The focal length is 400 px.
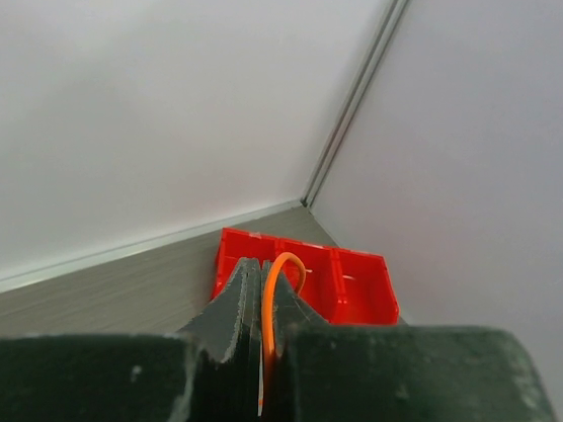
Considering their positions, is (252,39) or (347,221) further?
(347,221)

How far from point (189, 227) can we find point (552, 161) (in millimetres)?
689

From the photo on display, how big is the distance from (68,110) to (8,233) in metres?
0.24

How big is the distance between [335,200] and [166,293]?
1.622ft

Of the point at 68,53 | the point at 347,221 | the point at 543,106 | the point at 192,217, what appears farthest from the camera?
the point at 347,221

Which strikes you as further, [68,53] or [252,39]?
[252,39]

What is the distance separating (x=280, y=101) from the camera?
0.79m

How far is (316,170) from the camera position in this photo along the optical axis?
1030mm

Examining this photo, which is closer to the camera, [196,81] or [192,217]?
[196,81]

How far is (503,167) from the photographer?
0.70 metres

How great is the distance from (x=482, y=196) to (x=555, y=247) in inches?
5.57

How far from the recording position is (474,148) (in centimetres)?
73.1

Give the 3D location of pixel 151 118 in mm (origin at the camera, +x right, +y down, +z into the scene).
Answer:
(-210, -149, 637)

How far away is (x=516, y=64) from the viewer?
0.65 m

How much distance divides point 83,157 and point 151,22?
9.04 inches

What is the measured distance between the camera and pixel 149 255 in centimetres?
79.3

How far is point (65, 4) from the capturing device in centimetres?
46.2

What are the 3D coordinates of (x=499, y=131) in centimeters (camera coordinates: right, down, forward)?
(37.3, -13.6, 69.0)

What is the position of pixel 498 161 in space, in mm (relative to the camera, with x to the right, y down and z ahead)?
(378, -86, 702)

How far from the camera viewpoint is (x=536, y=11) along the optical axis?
2.018 ft

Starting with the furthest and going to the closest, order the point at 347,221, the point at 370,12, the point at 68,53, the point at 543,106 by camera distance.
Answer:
the point at 347,221, the point at 370,12, the point at 543,106, the point at 68,53

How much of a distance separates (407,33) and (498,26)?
0.557ft

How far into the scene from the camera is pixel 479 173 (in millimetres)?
732
